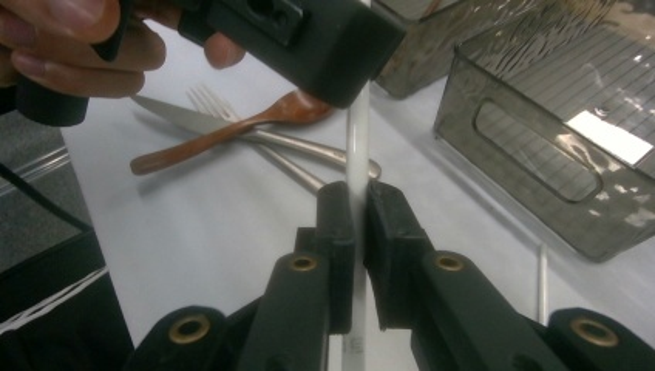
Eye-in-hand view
| dist the knife near <166, 112> to the spot at <187, 42> | 116 millimetres |
| dist the fork near <255, 135> to the spot at <563, 59> | 298 millimetres |
| dist the spot at <419, 122> to the wooden spoon near <232, 129> | 157 millimetres |
| dist the spot at <254, 73> to the spot at <210, 204> | 149 millimetres |
| dist the spot at <433, 50> to the spot at <447, 258> | 248 millimetres |
| the wooden spoon near <232, 129> range from camera | 273 millimetres |
| farther one between the knife near <166, 112> and the spot at <210, 204> | the knife near <166, 112> |
| the fork near <255, 135> camera depth | 278 millimetres |
